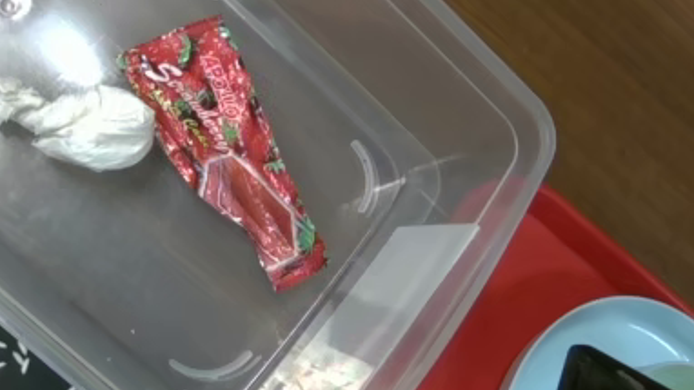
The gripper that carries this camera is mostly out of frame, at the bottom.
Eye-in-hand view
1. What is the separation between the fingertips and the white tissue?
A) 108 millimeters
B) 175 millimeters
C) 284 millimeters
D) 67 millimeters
B
